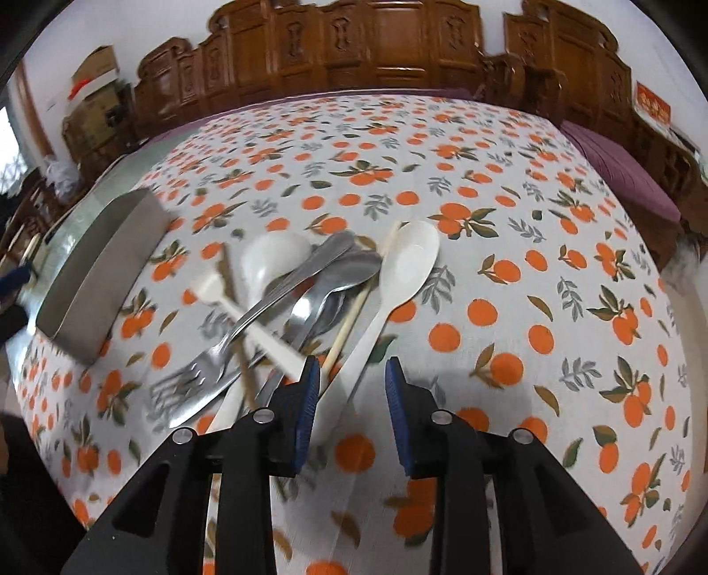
Operator: What is the distance between the camera and the surface at (217, 109)? Roughly is fine.
Robot: The surface at (217, 109) has a depth from the camera of 108 centimetres.
Operator: Where along the depth axis is the surface at (398, 170), counting from the camera? Roughly is fine.
Robot: The depth of the surface at (398, 170) is 26 centimetres.
Operator: What distance is the surface at (465, 297) from the camera at? Roughly is fine.
Robot: Along the camera's viewing axis, the surface at (465, 297) is 17 centimetres out.
